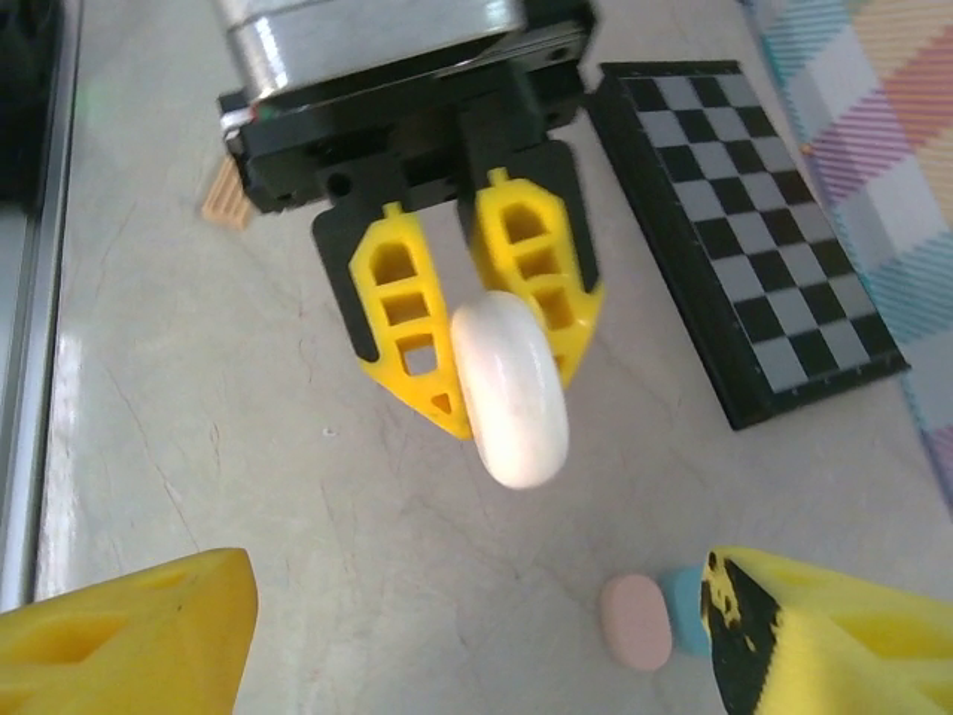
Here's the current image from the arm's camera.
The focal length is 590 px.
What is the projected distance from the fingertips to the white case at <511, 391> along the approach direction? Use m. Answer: 0.049 m
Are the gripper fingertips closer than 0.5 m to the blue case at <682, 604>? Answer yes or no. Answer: yes
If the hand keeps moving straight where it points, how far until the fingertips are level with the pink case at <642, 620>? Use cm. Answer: 20.1 cm
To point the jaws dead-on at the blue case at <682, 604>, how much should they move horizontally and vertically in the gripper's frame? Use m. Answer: 0.143 m right and 0.252 m down
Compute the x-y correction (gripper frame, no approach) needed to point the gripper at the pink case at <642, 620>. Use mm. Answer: 111 mm right and 251 mm down
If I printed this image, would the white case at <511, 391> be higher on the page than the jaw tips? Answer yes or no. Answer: yes
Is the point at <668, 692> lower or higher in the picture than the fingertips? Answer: lower
